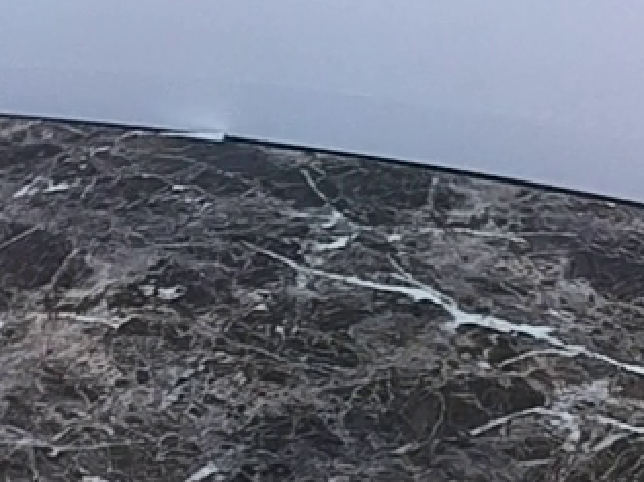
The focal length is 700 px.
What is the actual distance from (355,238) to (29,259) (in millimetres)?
216

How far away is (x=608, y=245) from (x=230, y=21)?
0.321 m

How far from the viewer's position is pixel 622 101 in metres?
0.465

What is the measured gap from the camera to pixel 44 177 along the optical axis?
0.514 m

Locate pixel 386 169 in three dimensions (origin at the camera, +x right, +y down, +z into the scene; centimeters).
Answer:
(4.7, -5.2, 51.1)

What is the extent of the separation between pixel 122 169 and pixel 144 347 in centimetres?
18.7

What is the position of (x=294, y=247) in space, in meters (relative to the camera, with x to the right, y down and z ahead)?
(-0.017, 0.004, 0.441)

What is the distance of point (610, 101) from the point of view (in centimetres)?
46.8

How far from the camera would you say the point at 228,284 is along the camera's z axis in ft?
1.366

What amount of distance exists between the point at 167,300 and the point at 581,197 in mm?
315

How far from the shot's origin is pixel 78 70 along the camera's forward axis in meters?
0.585

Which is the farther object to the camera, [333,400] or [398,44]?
[398,44]

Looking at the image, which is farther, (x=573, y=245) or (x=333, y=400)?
(x=573, y=245)

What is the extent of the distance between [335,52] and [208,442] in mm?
305

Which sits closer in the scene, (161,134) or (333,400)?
(333,400)

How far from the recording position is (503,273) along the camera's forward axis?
419 mm

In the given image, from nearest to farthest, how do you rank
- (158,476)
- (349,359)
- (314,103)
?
1. (158,476)
2. (349,359)
3. (314,103)

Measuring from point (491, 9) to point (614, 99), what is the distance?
0.361 feet

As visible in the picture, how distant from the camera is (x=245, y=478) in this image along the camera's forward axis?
31.1 cm

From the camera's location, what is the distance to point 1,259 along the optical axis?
0.440 m

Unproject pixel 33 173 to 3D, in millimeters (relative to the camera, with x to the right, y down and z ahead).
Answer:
(-226, -55, 520)

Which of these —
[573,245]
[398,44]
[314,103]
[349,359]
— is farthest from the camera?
[314,103]

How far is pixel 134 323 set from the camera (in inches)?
15.42
